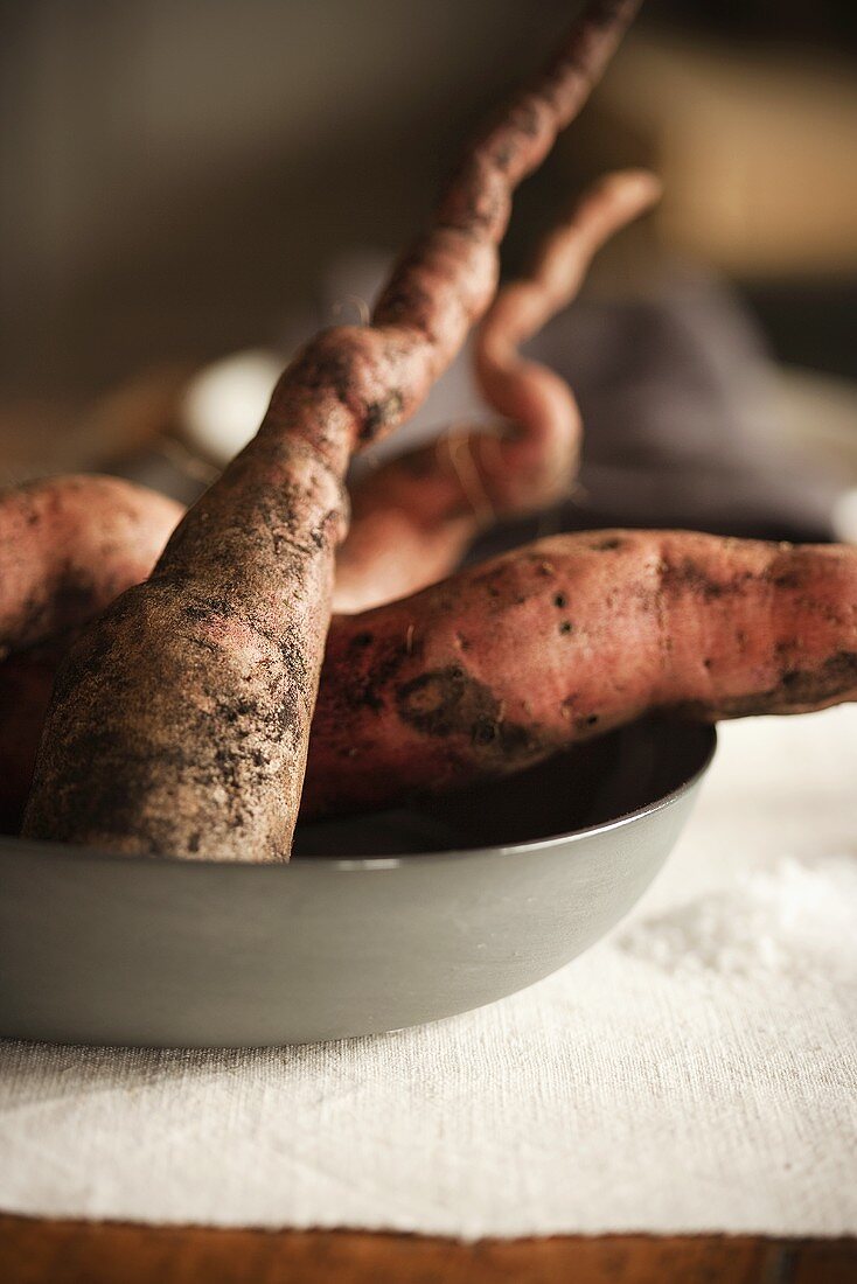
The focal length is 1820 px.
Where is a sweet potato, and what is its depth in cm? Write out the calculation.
Pixel: (488, 462)
Endpoints: (366, 608), (642, 174)
Apparent size = √((642 - 366)² + (608 - 174)²) = 514 px
Physical size ≈ 15.0 cm
Distance from the camera = focal length × physical size / apparent size = 1820 × 15.0 / 514 = 53.1 cm
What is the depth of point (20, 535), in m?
0.442
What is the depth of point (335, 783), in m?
0.436
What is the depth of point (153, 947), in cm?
36.4
